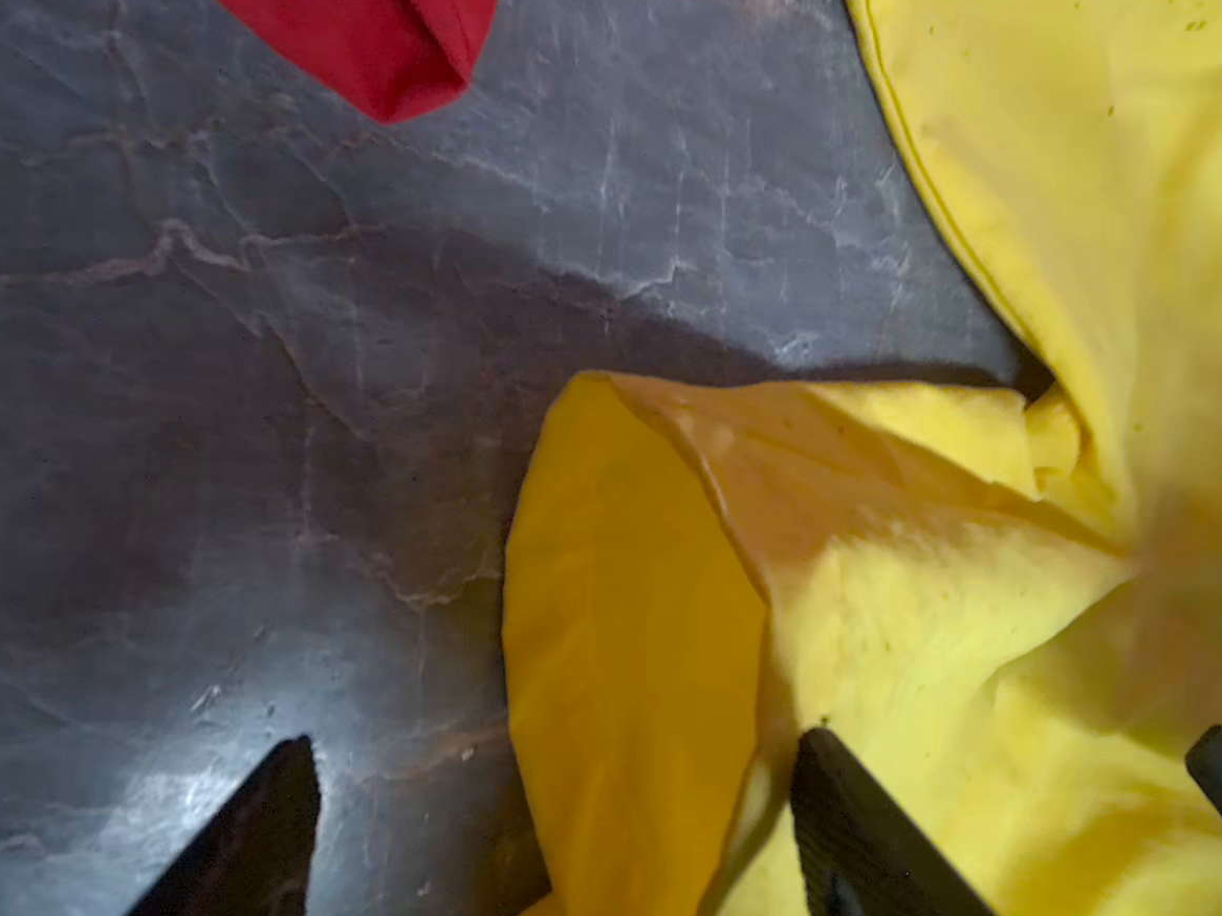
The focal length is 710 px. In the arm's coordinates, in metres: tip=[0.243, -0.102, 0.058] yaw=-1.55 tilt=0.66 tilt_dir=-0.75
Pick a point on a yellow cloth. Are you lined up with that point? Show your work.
Yellow cloth: pixel (1208, 319)
Spot straight below the gripper: (420, 642)
Gap right in the image ≈ 0.351 m
Gap up in the image ≈ 0.069 m
Image right, in the arm's axes = (cos(yaw), sin(yaw)) = (cos(-1.55), sin(-1.55)) = (0.021, -1.000)
Image up, in the arm's axes = (-sin(yaw), cos(yaw)) = (1.000, 0.021)
Move = gap right × image right + gap up × image up = 0.351 × (0.021, -1.000) + 0.069 × (1.000, 0.021) = (0.076, -0.350) m
New position = tip + move = (0.243, -0.102) + (0.076, -0.350) = (0.319, -0.452) m
Length of the move = √(0.076² + (-0.350)²) = 0.358 m
Lined up (within 0.02 m)? 0.358 ≥ 0.02, so no
